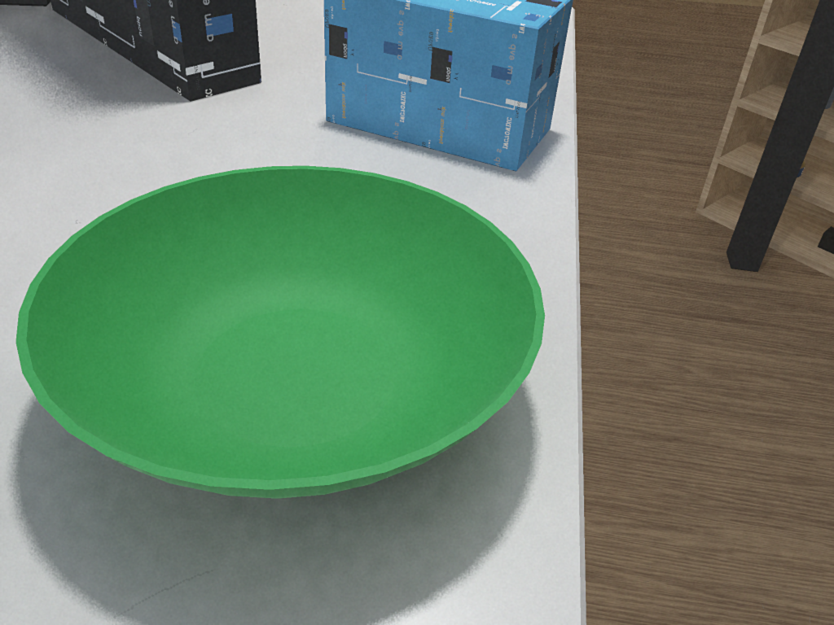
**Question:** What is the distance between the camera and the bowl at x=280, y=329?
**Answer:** approx. 30.7 centimetres

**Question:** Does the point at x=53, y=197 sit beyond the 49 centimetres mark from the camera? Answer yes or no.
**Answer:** no

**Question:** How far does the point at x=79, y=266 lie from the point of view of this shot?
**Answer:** approx. 27.7 centimetres

